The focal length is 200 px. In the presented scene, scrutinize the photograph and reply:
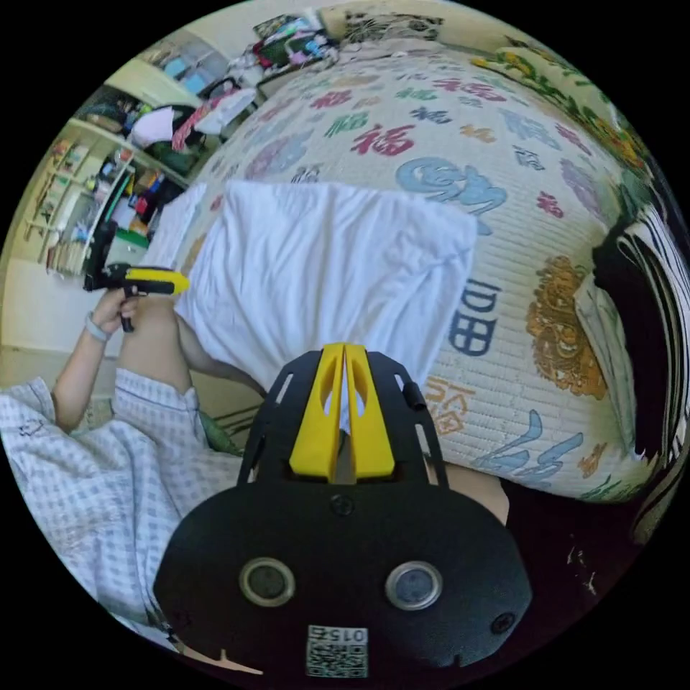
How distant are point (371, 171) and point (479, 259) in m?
0.219

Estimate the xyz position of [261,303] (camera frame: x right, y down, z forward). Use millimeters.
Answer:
(-127, -70, 299)

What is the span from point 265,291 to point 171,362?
314 millimetres

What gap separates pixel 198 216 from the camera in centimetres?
42.9

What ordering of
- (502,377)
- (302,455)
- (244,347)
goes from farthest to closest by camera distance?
(244,347), (502,377), (302,455)

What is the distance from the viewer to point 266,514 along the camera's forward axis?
41 mm

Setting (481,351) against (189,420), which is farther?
(189,420)

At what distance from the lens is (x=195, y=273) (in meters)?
0.387

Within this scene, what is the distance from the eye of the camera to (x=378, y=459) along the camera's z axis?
0.060 metres

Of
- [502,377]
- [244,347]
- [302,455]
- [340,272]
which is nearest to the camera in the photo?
[302,455]

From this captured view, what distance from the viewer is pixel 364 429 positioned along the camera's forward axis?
2.76 inches

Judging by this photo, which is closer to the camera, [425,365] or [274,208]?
[425,365]

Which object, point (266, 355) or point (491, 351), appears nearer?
point (491, 351)

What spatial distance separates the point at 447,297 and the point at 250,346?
11.65 inches

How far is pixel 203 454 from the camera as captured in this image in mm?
269

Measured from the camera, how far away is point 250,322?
0.307 m

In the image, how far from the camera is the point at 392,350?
0.743 feet

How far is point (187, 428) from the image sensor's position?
0.295m

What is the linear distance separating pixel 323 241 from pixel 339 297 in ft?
0.304

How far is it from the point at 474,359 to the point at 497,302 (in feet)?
0.234

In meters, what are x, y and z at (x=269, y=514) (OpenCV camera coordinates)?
(-0.019, 0.044, 0.040)

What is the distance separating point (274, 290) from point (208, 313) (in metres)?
0.182

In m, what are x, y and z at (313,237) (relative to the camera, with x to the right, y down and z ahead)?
(-0.044, -0.165, 0.273)
